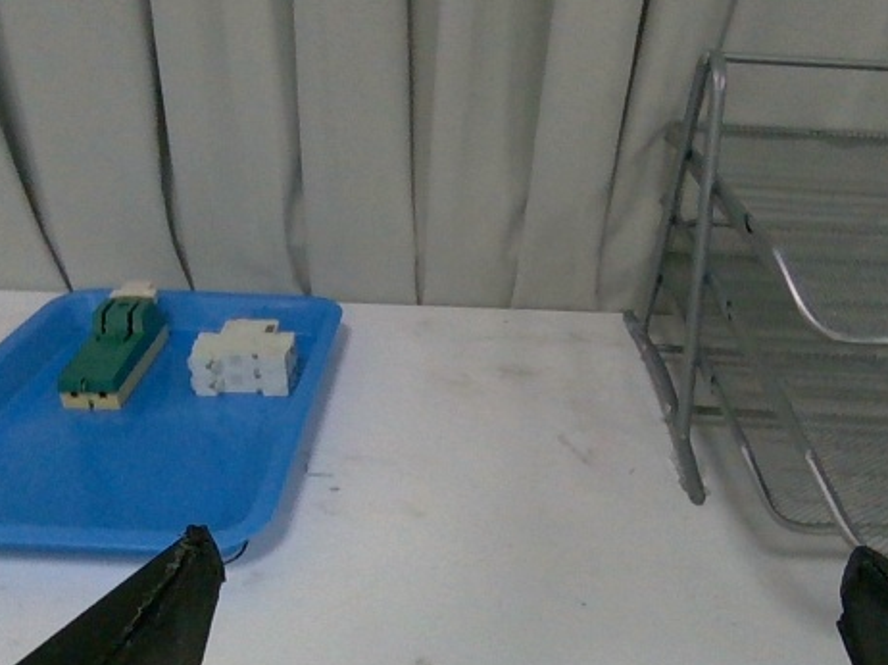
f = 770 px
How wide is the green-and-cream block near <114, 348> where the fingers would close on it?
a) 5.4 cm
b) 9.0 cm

a) 5.4 cm

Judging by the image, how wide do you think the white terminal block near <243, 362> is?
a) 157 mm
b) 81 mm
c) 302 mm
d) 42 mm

b) 81 mm

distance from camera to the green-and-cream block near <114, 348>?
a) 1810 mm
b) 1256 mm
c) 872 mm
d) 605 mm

d) 605 mm

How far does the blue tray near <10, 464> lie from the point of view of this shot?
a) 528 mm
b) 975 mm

a) 528 mm

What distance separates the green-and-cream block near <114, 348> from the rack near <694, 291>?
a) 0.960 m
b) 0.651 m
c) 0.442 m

c) 0.442 m

